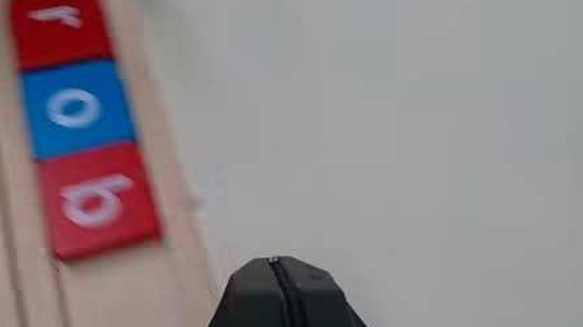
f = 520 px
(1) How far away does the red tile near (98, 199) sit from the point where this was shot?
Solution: The depth is 141 mm.
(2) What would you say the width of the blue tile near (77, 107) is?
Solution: Around 29 mm across.
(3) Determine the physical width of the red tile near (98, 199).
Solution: About 28 mm across.
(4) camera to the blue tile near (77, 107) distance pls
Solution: 151 mm or so.
